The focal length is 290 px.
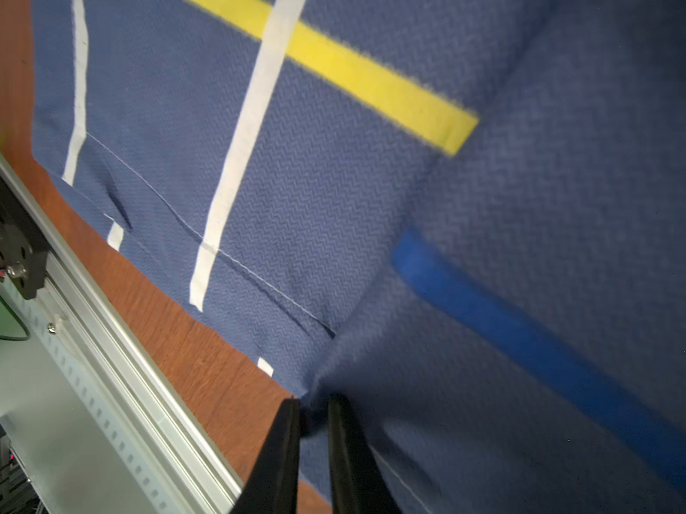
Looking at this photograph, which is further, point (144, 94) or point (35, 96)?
point (35, 96)

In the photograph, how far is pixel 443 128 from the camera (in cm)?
6.9

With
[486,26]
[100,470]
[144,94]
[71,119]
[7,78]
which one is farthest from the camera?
[100,470]

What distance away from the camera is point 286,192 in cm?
9.1

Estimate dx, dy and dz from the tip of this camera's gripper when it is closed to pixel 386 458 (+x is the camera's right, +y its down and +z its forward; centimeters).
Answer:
(2.2, 1.4, 0.5)

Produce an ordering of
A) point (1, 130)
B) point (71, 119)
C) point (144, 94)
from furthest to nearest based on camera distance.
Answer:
point (1, 130), point (71, 119), point (144, 94)

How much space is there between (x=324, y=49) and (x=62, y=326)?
0.905 ft

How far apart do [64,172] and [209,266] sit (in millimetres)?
108

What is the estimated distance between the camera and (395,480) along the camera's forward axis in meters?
0.102

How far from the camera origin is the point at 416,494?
0.333 feet

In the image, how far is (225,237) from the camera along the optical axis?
108mm

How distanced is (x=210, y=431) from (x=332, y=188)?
6.34 inches

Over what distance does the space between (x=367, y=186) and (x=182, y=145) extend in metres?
0.073

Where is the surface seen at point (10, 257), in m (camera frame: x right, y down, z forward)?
(-0.255, 0.000, 0.199)

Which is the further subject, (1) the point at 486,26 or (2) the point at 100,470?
(2) the point at 100,470

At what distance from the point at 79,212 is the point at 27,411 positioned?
1.169 ft

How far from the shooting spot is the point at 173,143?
4.10 inches

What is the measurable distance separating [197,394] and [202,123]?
0.457ft

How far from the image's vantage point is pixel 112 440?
0.230m

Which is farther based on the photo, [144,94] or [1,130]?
[1,130]

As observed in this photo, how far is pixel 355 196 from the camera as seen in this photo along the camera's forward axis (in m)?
0.083

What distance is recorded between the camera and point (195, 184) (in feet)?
0.347

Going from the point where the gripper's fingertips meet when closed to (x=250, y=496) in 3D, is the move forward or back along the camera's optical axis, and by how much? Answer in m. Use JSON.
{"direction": "back", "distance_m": 0.038}

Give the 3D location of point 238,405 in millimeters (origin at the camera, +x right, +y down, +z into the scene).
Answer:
(-55, 72, 147)

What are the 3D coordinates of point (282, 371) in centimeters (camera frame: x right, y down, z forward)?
(-2.6, 4.5, 12.0)

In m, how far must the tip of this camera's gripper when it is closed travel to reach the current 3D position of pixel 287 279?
0.044

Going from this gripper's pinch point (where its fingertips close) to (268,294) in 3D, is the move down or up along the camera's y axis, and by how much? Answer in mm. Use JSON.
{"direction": "up", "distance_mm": 36}
